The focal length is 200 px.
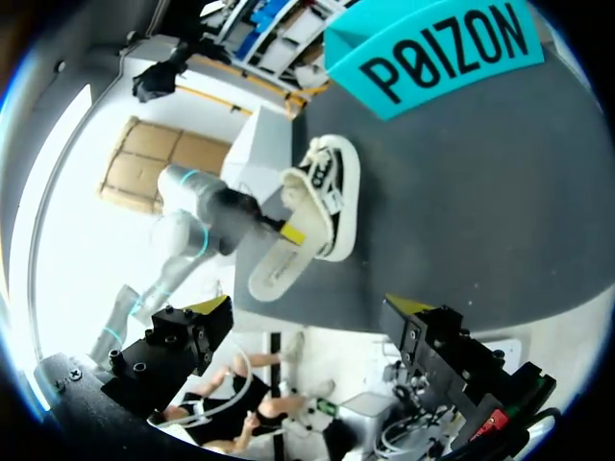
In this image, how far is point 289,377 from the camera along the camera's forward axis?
1.43 meters

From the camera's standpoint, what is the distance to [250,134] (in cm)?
70.0

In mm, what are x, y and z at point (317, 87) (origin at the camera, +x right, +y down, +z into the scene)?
(114, -1747, 2124)

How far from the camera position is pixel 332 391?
3.547ft

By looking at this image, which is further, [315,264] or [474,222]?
[315,264]

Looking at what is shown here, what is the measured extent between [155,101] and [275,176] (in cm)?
208.2

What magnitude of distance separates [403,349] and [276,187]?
1.979 ft

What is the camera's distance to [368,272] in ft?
1.00

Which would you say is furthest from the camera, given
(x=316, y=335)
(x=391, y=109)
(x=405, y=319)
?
(x=316, y=335)

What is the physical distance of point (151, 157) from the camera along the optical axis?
1.23 m

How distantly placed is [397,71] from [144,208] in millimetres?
1676

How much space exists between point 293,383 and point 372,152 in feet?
6.10

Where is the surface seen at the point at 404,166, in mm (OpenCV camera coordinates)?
(151, -96, 289)

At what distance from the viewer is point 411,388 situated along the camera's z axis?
0.59 meters

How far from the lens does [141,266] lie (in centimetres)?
111.4

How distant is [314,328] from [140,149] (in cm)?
202.4

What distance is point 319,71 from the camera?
1908 millimetres

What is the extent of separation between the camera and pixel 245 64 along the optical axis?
1697mm

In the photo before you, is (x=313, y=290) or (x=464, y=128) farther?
(x=313, y=290)

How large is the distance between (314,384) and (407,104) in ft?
5.63

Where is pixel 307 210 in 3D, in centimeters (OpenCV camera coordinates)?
(-0.1, -2.7, 33.1)

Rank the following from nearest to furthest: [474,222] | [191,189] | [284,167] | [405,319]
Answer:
[405,319], [474,222], [191,189], [284,167]
